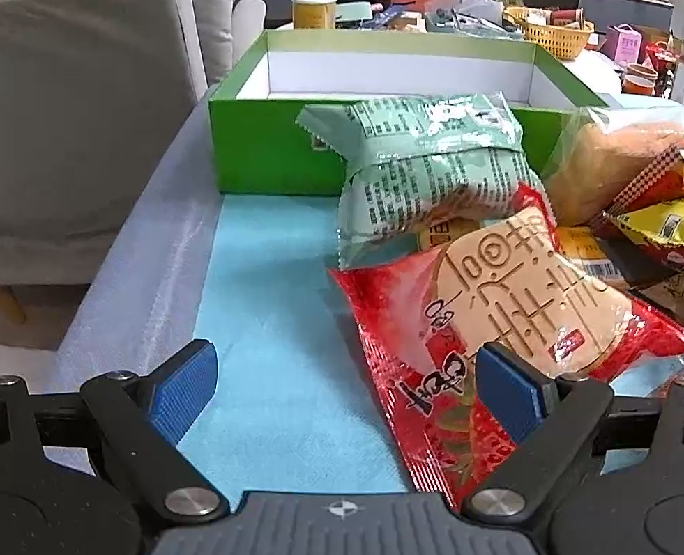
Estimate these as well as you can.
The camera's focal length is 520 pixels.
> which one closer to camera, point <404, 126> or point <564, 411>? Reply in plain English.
Point <564, 411>, I think.
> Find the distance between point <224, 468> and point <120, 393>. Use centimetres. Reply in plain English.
Estimated: 11.3 centimetres.
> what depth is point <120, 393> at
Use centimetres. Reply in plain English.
About 9.1 centimetres.
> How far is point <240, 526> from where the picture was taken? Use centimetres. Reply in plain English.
Depth: 5.9 centimetres.
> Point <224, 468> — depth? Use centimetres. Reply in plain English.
I'd say 19.1 centimetres.
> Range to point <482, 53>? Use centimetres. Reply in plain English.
I'd estimate 46.6 centimetres.
